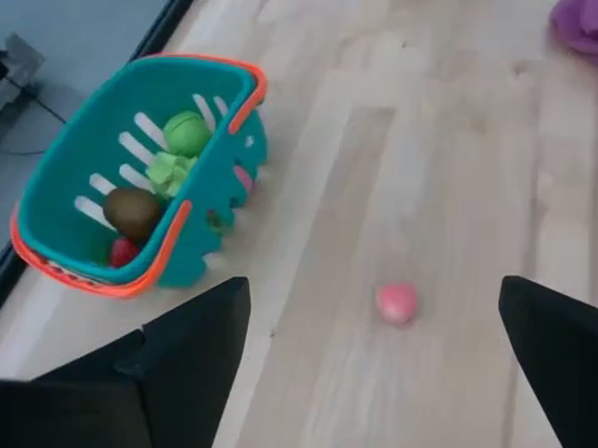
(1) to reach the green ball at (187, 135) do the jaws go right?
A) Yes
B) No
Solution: B)
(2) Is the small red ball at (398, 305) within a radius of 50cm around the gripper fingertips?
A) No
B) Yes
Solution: B)
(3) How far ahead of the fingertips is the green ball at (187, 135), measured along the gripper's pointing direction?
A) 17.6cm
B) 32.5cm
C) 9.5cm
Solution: B)
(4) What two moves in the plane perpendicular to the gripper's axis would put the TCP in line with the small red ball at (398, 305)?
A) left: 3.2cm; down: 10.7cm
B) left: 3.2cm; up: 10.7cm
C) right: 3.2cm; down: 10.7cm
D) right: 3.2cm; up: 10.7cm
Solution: C)
